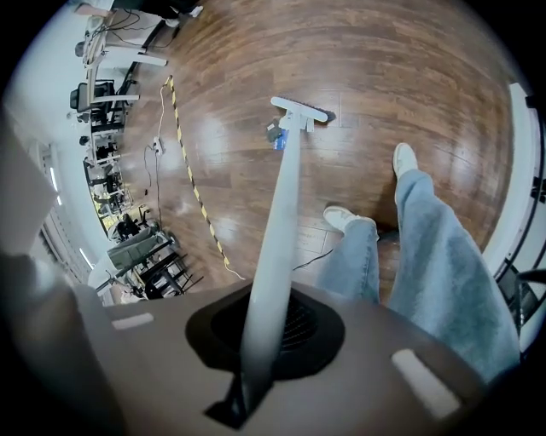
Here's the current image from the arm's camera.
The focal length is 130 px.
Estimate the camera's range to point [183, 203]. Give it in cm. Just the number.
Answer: 115.0
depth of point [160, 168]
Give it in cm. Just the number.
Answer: 112.6
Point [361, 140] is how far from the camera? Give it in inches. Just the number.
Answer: 16.8
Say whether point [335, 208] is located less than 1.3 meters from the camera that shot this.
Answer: yep
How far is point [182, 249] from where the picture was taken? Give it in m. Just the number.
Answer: 1.661
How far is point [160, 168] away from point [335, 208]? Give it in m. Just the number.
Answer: 1.687
